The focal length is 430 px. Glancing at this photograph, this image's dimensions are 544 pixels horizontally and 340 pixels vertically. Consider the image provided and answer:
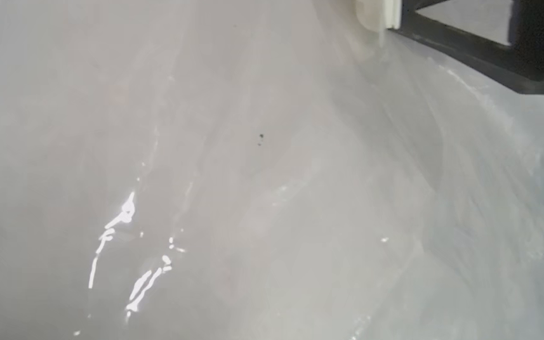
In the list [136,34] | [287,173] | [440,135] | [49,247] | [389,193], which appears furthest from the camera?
[440,135]

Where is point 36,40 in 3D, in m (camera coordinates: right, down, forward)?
(-0.066, -0.035, 0.109)

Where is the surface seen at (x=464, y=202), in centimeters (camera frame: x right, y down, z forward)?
(10.6, 1.8, 28.2)

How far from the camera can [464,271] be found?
0.26 m

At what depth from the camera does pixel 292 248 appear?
17.3 cm

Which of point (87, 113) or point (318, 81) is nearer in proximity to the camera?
point (87, 113)

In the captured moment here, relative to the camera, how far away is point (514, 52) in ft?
0.74

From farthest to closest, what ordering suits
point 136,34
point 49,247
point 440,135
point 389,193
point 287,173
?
point 440,135, point 389,193, point 287,173, point 136,34, point 49,247

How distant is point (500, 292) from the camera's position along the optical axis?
28.8 cm

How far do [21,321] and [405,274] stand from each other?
178mm

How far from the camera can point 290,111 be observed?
18.6cm

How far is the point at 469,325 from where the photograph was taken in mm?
255

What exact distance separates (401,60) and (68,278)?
0.711 feet

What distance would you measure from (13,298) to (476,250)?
0.25 metres

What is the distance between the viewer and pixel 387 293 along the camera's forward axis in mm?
210

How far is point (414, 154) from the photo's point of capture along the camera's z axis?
253mm

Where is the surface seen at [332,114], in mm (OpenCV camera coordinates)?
(25, -23, 208)

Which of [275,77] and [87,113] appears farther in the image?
[275,77]

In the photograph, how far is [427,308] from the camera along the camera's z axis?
23.0cm

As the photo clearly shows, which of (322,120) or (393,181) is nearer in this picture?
(322,120)

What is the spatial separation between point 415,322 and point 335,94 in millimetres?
107

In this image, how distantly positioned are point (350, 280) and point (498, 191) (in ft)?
0.55
